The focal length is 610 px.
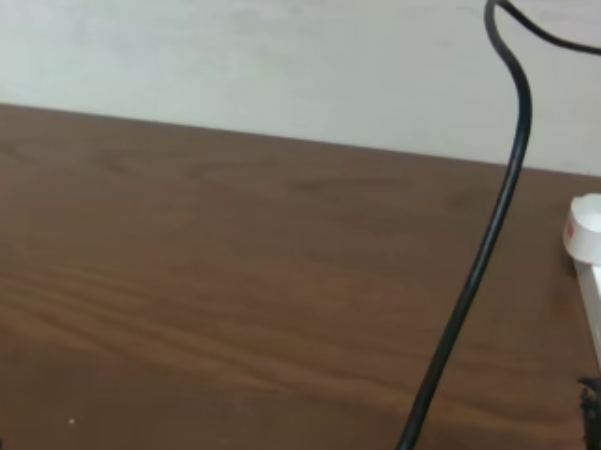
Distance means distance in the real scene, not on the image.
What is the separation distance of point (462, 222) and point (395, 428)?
22.9 cm

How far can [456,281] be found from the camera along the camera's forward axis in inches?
16.65

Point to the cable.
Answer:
[464,305]

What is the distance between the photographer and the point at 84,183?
52.6 cm

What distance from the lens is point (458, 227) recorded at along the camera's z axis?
0.488m

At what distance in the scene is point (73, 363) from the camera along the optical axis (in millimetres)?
337

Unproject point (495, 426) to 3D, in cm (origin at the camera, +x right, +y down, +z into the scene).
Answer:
(10.0, 10.4, 31.2)

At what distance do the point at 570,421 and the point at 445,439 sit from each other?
70 mm

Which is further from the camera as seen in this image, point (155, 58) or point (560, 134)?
point (155, 58)

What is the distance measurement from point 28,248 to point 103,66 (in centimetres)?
28.2

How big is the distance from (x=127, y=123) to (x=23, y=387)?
391 millimetres

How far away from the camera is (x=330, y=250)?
17.72 inches

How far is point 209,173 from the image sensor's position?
0.555m

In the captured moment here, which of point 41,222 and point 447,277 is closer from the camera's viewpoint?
point 447,277

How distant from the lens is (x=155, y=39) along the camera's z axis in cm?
61.9

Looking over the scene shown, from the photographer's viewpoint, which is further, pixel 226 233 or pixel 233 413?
pixel 226 233

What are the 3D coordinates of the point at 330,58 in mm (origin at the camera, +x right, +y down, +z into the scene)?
(28, -162, 593)

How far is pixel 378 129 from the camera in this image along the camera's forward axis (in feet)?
2.028
